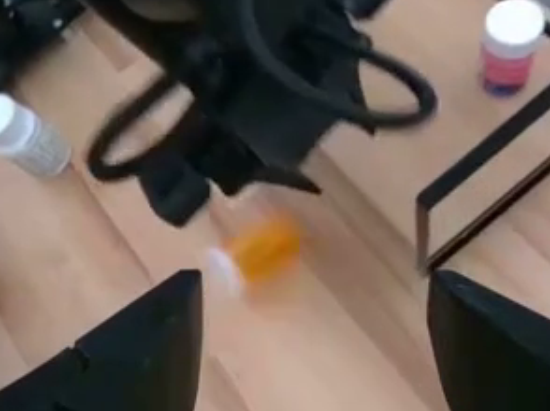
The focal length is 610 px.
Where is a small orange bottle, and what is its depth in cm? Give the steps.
Location: (259, 253)
Edges: (217, 275), (300, 232)
Size in the image = √((300 − 217)² + (275 − 232)²) = 93 px
Real size ≈ 8.2 cm
Depth = focal length × real size ÷ size in the image = 610 × 8.2 ÷ 93 = 53.8 cm
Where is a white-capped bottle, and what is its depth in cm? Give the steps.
Location: (21, 139)
Edges: (8, 157), (35, 113)
Size in the image = √((35 − 8)² + (157 − 113)²) = 52 px
Real size ≈ 4.8 cm
Depth = focal length × real size ÷ size in the image = 610 × 4.8 ÷ 52 = 56.3 cm
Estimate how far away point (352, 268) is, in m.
0.507
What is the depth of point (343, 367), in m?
0.481
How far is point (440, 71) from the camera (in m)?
0.500
